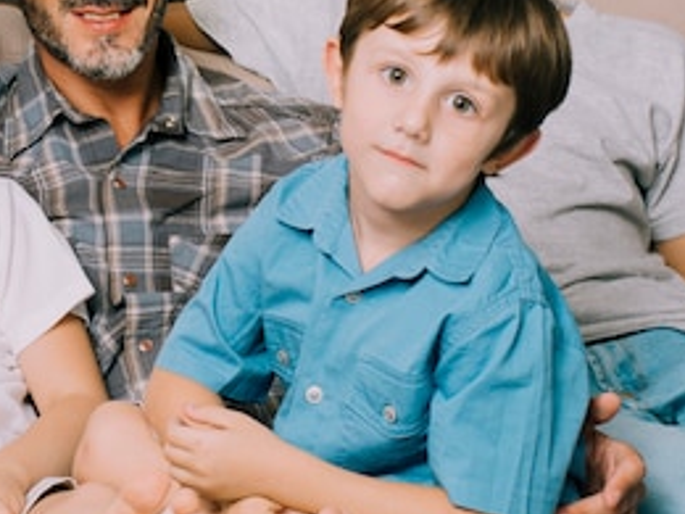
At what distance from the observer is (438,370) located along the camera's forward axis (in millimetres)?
1309

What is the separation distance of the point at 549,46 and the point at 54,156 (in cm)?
60

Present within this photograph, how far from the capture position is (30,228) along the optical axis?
1.62m

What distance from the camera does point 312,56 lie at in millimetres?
1933

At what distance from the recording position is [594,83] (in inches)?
74.7

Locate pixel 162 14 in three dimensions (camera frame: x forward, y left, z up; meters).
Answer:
(1.77, 0.18, 0.24)

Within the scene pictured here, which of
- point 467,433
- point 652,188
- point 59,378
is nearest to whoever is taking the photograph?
point 467,433

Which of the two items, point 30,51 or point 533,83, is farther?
point 30,51

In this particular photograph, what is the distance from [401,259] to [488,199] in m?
0.09

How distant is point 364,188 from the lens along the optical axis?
4.37 feet

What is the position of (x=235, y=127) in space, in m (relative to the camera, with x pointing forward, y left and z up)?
(1.80, 0.11, 0.13)

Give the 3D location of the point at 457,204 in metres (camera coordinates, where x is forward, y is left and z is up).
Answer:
(1.36, -0.09, 0.04)

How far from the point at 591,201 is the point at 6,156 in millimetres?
576

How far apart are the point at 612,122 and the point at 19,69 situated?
23.9 inches

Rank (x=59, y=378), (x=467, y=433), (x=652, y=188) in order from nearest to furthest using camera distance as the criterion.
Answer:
(x=467, y=433)
(x=59, y=378)
(x=652, y=188)

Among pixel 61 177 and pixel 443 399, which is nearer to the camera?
pixel 443 399

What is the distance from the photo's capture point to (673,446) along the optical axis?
154cm

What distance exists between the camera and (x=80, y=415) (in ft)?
5.01

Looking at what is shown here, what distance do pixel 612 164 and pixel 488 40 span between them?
0.59 metres

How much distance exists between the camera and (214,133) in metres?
1.78

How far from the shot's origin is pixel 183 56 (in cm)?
183

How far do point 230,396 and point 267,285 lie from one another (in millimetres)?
107

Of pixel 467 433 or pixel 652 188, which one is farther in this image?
pixel 652 188
